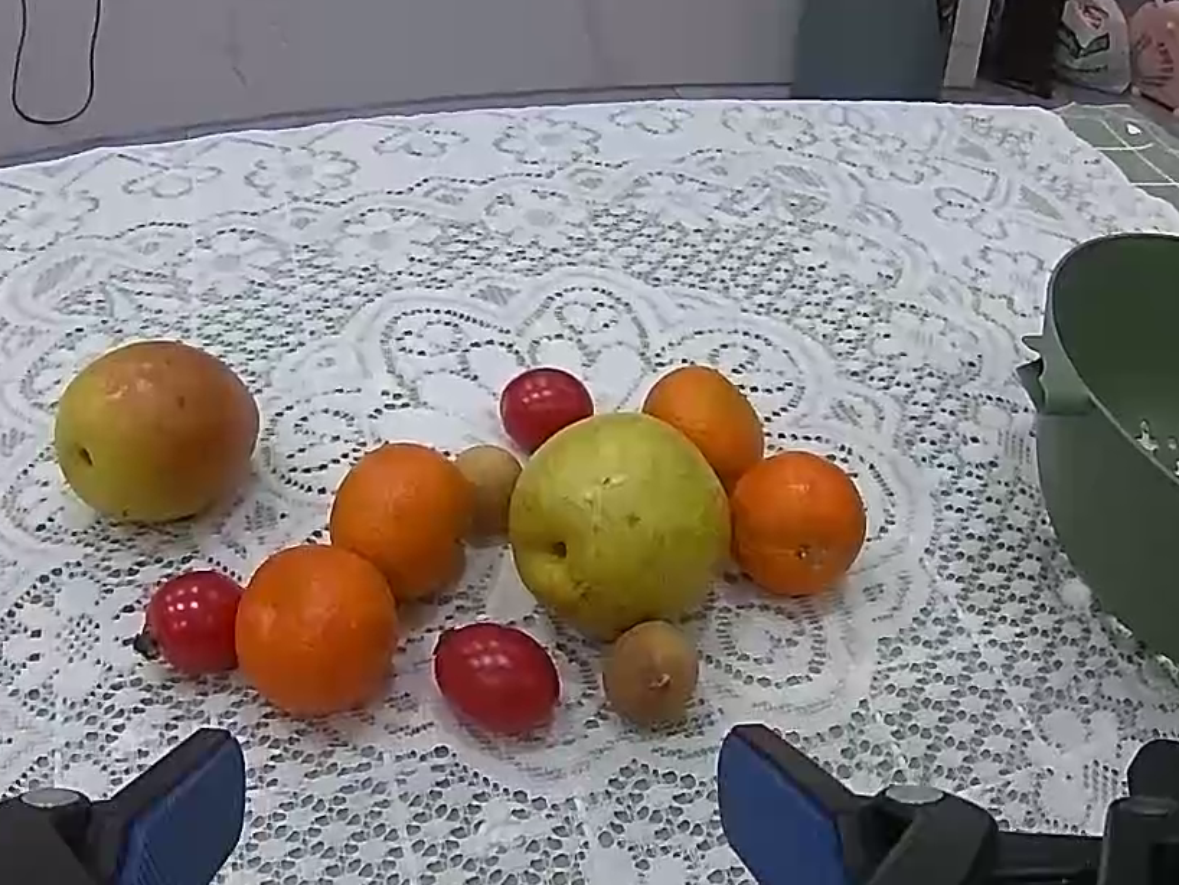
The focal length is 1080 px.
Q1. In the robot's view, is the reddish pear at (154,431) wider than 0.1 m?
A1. no

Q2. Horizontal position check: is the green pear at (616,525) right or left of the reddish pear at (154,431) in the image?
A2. right

